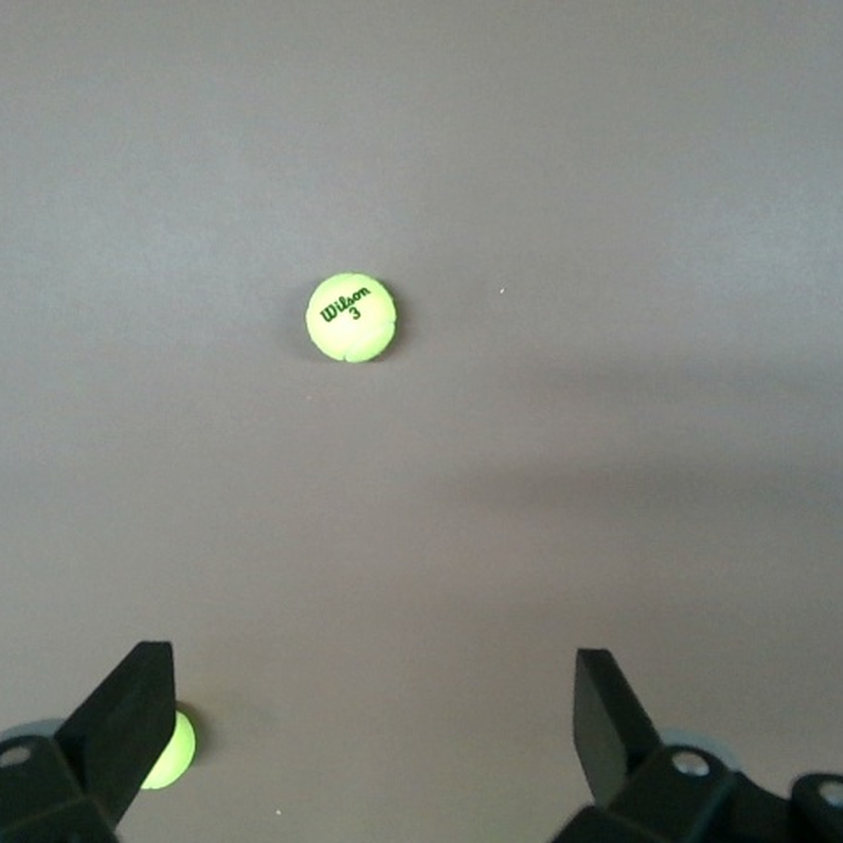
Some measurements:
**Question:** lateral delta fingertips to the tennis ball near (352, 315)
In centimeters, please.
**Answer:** Left: 3.9 cm.

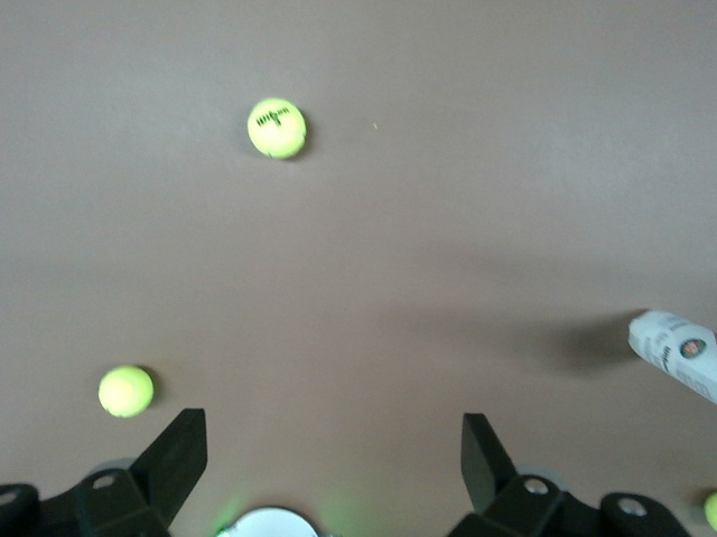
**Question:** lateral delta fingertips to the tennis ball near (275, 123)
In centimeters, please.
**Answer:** Left: 9.0 cm.

